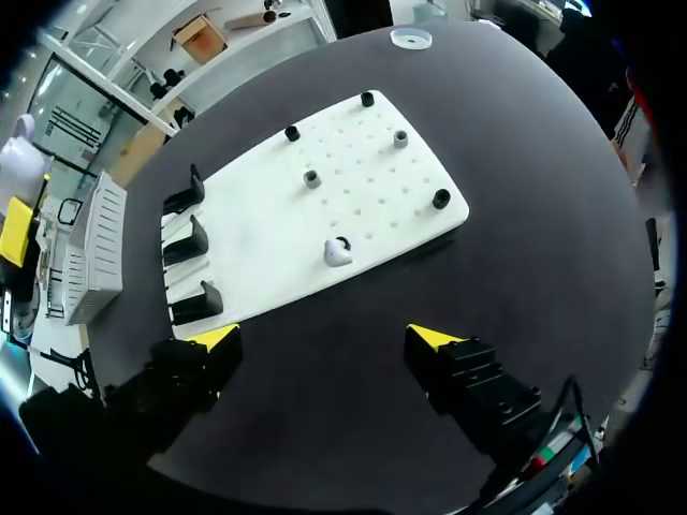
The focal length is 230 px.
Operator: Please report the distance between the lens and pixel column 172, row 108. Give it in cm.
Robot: 126.9 cm
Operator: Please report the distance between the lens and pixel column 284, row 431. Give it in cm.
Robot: 14.5 cm
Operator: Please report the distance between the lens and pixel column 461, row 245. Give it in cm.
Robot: 14.7 cm
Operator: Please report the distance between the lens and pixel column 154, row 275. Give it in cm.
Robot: 22.6 cm
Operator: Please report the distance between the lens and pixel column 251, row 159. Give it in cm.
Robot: 20.9 cm
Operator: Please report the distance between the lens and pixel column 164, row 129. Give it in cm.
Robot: 98.4 cm
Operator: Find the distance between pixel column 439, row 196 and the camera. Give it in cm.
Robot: 14.6 cm
